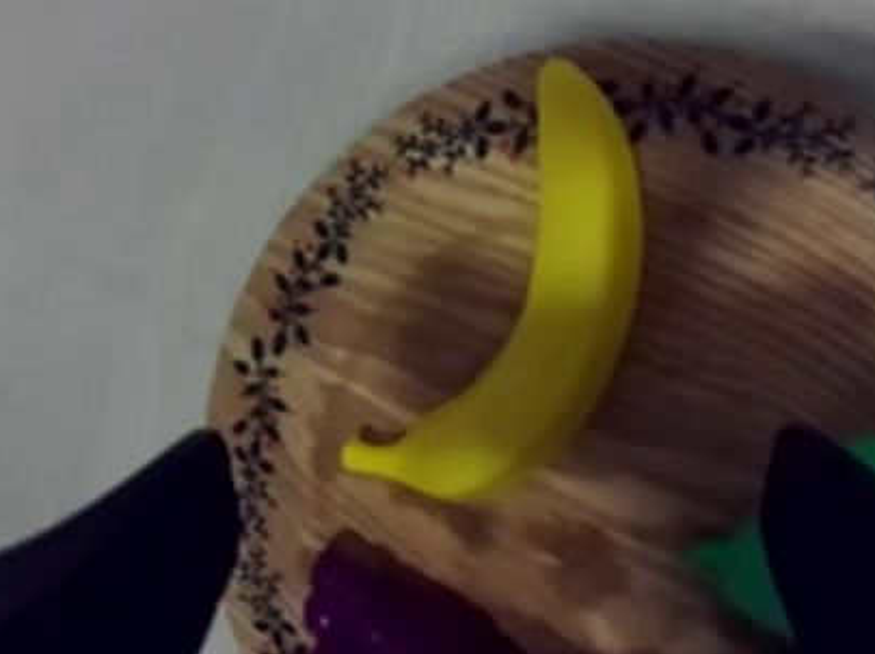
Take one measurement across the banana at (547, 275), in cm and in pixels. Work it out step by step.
Real size: about 12.3 cm
Edges: (434, 495), (622, 133)
Size in the image = sqrt((622 - 434)^2 + (495 - 133)^2) = 408 px
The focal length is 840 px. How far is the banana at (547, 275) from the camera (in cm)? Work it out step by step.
Depth = focal length * real size / size in the image = 840 * 12.3 / 408 = 25.3 cm
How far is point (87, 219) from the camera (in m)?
0.34
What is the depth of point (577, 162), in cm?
23.0
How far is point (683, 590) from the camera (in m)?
0.26
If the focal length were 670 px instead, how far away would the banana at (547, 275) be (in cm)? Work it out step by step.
Depth = focal length * real size / size in the image = 670 * 12.3 / 408 = 20.2 cm
